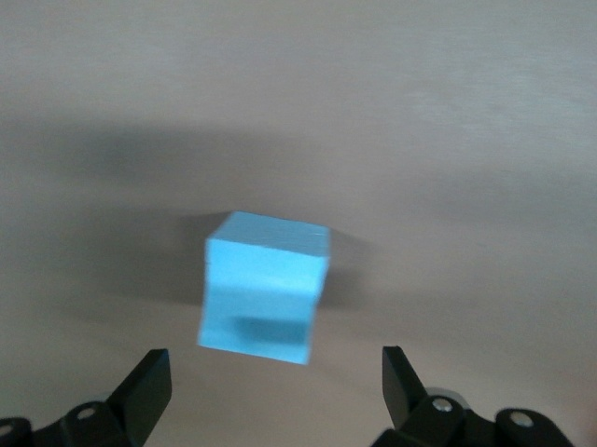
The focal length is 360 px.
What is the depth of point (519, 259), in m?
0.223
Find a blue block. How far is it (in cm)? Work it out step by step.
Location: (266, 263)
Opposite edges: (206, 275), (319, 296)
Span in pixels = √((319 - 206)² + (296 - 275)²) = 115 px
True span ≈ 5.6 cm
Distance from the camera = focal length × true span / span in pixels = 360 × 5.6 / 115 = 17.5 cm
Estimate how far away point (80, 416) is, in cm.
10.1
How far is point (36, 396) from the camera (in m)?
0.276
